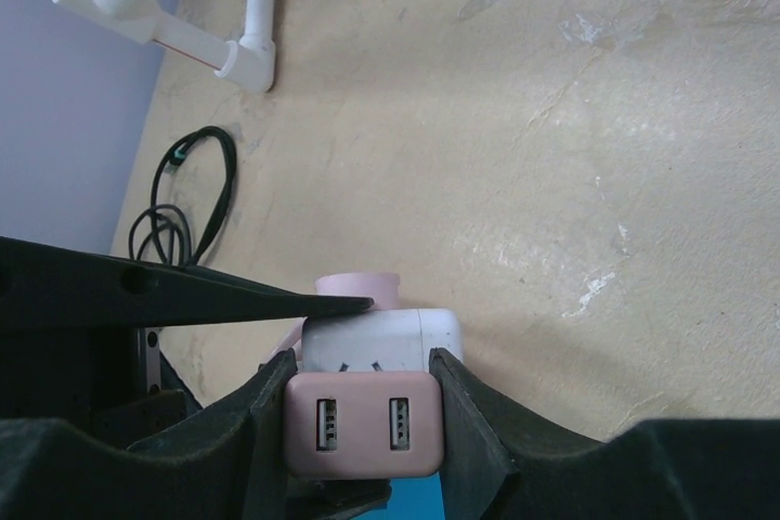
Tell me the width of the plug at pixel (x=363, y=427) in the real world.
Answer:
24 millimeters
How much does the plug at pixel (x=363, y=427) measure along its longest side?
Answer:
37 millimeters
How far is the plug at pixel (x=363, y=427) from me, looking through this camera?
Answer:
110 millimeters
